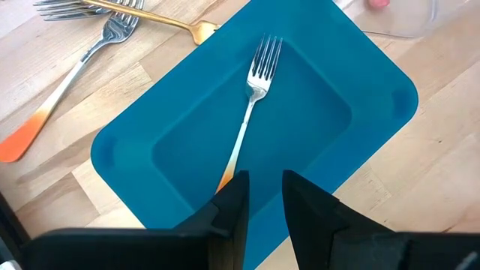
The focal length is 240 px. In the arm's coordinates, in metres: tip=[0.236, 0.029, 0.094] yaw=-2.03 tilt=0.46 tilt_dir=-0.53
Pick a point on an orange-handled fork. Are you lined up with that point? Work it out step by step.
Orange-handled fork: at (251, 105)
Going straight down, the gripper lands at: (249, 172)
Error right in the image: about 0.001 m
Error up in the image: about 0.059 m
Image right, in the arm's axes = (cos(yaw), sin(yaw)) = (cos(-2.03), sin(-2.03)) = (-0.443, -0.896)
Image up, in the arm's axes = (-sin(yaw), cos(yaw)) = (0.896, -0.443)
Move = error right * image right + error up * image up = 0.001 * (-0.443, -0.896) + 0.059 * (0.896, -0.443) = (0.052, -0.027) m
Target = tip + move = (0.236, 0.029) + (0.052, -0.027) = (0.288, 0.002) m
Length of the move = sqrt(0.052^2 + (-0.027)^2) = 0.059 m
Lined up (within 0.02 m)? 0.059 >= 0.02, so no
